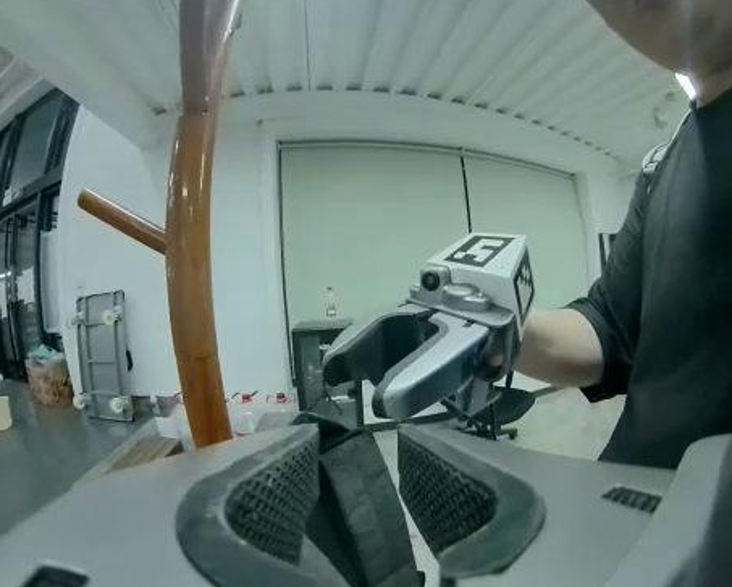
what is distance of the spot at pixel (x=294, y=304) to the camera
A. 18.52 m
B. 8.85 m
C. 2.02 m
D. 4.23 m
C. 2.02 m
Please report the distance between the lens and the pole near (x=199, y=222).
A. 0.05 m
B. 0.16 m
C. 0.03 m
D. 0.09 m
B. 0.16 m
How far back from the lens is the spot at pixel (x=238, y=290)?
A. 3.85 m
B. 1.82 m
B. 1.82 m
Say the depth of the spot at pixel (x=168, y=115).
A. 1.57 m
B. 3.03 m
A. 1.57 m
